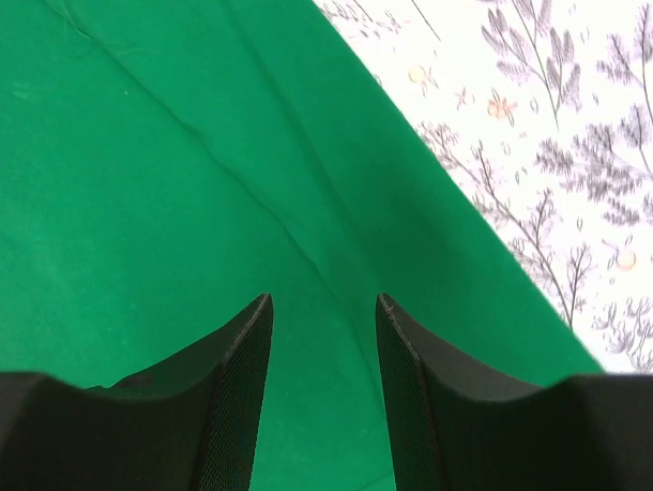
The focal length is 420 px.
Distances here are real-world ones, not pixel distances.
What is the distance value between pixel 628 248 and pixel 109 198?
269mm

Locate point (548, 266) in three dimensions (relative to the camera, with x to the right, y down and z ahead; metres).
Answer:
(0.110, 0.010, 0.206)

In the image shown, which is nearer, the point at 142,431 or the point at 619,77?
the point at 142,431

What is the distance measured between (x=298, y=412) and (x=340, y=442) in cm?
2.9

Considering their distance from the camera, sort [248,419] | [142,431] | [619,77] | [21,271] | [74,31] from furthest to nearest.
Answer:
[21,271] → [74,31] → [619,77] → [248,419] → [142,431]

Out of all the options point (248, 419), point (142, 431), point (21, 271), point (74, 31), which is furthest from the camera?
point (21, 271)

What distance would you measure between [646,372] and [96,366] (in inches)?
11.72

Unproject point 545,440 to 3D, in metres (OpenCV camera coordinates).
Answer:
(0.021, 0.019, 0.040)

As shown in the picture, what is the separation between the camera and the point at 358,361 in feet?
0.734

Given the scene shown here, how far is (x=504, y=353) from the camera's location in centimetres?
21.3

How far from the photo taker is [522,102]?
0.653 feet

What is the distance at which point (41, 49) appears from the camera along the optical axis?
0.228 meters

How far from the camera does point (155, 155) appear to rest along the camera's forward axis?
0.740 feet

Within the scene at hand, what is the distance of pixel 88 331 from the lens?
24.4 cm

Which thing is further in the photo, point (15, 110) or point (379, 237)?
point (15, 110)

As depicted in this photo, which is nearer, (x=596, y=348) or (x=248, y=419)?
(x=248, y=419)

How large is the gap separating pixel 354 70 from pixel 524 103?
8.2 cm

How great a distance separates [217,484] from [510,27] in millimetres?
217

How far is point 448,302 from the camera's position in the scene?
213 mm

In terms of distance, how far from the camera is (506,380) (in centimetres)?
7.5

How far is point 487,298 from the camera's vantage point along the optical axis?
0.210m

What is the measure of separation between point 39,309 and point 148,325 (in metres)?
0.070

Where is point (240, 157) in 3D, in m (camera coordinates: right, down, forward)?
(-0.045, -0.046, 0.219)
